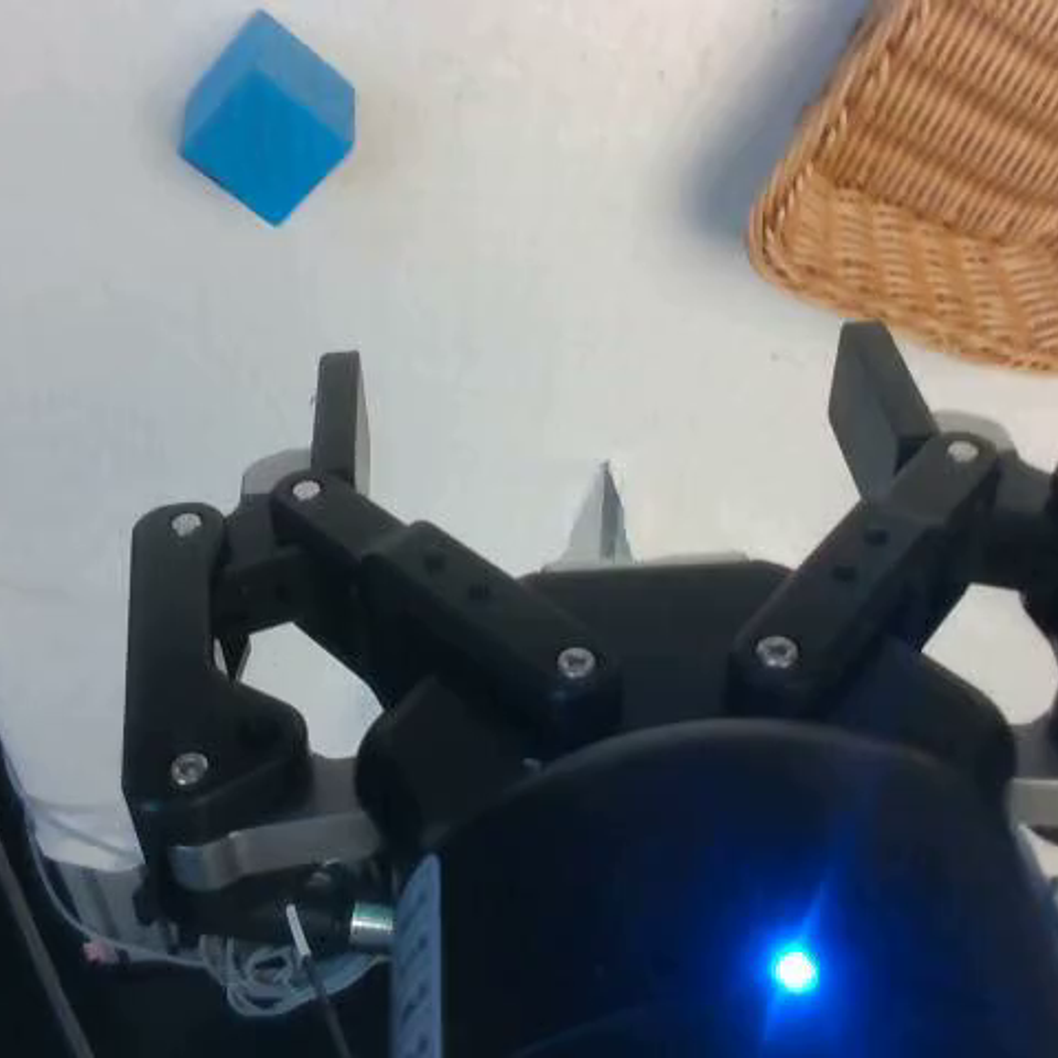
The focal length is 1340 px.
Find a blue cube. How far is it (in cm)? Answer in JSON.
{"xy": [272, 115], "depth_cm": 50.9}
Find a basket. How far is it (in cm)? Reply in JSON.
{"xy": [962, 199], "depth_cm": 58.0}
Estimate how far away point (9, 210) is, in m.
0.592
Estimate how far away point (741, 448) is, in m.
0.700
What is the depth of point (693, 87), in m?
0.558
